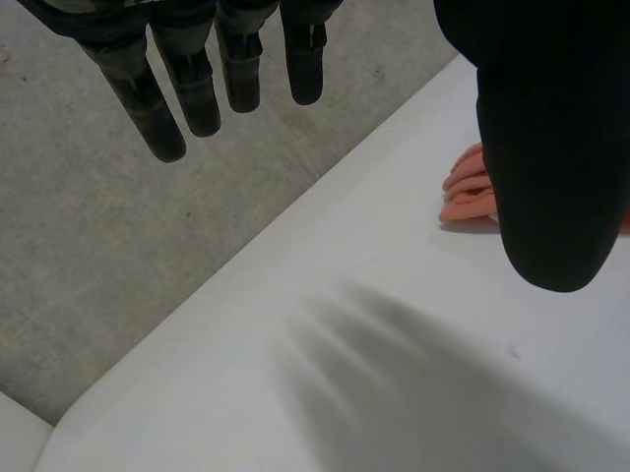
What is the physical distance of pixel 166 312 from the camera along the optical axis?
0.619 meters

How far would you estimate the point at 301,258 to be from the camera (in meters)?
0.472

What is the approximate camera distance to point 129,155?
0.573 metres

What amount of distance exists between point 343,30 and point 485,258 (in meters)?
0.547

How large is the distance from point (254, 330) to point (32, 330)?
382 millimetres

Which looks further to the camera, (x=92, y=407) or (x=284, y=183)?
(x=284, y=183)

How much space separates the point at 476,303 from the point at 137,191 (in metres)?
0.513

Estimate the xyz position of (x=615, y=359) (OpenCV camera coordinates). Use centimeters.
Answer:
(14.3, 5.8, 18.3)

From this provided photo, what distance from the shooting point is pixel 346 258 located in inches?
15.96

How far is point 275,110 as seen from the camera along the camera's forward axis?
0.647 metres

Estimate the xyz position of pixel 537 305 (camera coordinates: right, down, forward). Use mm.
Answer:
(133, 40, 230)

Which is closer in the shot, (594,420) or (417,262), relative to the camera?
(594,420)

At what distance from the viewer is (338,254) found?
42.2cm

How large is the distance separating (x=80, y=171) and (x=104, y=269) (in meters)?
0.148

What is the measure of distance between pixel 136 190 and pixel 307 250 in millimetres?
294

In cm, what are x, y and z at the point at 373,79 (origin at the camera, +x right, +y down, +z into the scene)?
(10.6, -29.4, 70.6)

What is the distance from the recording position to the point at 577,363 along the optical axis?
0.191 metres

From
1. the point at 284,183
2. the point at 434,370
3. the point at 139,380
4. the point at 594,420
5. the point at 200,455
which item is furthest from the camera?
the point at 284,183

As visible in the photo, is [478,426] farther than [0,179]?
No

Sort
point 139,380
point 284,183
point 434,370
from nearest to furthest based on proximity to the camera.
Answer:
point 434,370 → point 139,380 → point 284,183

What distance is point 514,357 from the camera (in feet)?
0.694

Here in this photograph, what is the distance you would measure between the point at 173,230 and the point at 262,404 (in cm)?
39.3

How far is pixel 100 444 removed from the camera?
0.399 m
